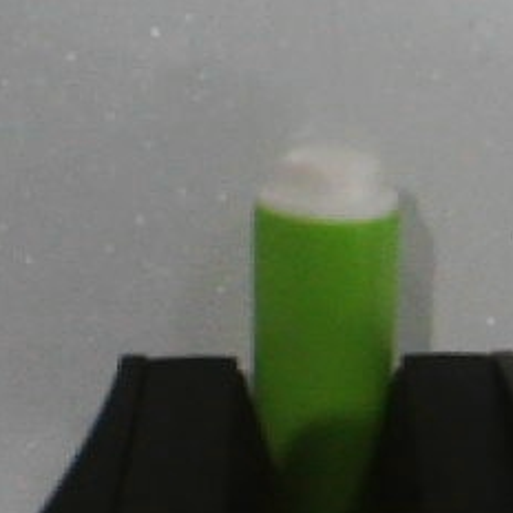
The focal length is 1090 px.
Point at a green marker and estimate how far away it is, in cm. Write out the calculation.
Position in the image: (326, 208)
Edges: (264, 425), (379, 425)
Span in pixels = 379 − 264 = 115 px
True span ≈ 1.2 cm
Distance = focal length × true span / span in pixels = 1090 × 1.2 / 115 = 11.4 cm
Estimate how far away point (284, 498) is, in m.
0.11
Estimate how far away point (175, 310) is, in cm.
12.4
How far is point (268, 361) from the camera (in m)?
0.11
